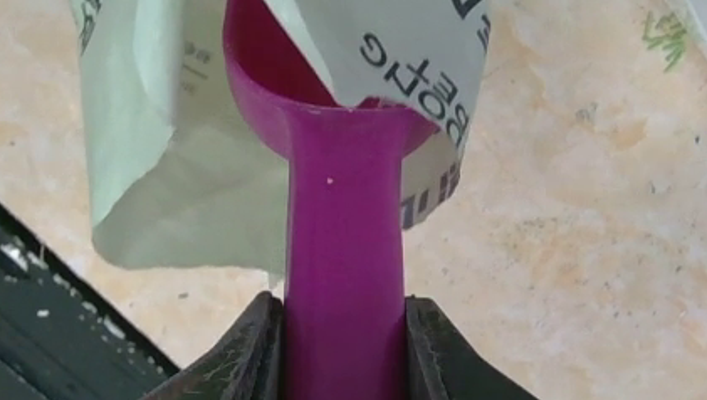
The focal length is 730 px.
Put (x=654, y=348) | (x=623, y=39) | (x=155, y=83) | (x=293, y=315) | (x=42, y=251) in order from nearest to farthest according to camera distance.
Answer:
(x=293, y=315) → (x=155, y=83) → (x=623, y=39) → (x=42, y=251) → (x=654, y=348)

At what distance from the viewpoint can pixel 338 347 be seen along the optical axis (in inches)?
4.87

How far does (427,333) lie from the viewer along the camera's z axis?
0.381 ft

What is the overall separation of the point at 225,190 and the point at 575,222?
258 mm

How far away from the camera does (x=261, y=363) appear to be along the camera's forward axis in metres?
0.107

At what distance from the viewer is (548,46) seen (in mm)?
359

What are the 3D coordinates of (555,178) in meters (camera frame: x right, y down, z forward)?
(0.108, -0.011, 0.385)

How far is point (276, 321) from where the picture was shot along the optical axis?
12.5cm

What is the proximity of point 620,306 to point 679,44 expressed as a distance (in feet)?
0.492

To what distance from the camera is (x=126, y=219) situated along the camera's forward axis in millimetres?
188

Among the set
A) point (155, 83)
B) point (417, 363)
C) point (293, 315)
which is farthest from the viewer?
point (155, 83)

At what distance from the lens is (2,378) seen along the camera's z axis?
417 millimetres

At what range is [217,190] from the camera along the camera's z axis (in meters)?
0.188

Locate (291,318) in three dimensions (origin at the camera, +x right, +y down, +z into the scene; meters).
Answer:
(-0.011, 0.021, 0.127)

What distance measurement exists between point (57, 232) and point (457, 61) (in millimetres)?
293

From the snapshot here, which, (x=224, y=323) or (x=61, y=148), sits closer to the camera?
(x=61, y=148)

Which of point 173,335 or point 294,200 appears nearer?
point 294,200

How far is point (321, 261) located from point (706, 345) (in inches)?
14.71

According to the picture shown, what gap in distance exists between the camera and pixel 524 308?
41.4cm

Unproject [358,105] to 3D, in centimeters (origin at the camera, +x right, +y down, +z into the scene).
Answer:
(0.1, -1.9, 14.5)

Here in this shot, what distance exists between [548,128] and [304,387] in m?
0.285

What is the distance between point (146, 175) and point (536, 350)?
31.0 cm

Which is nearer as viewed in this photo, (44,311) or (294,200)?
(294,200)
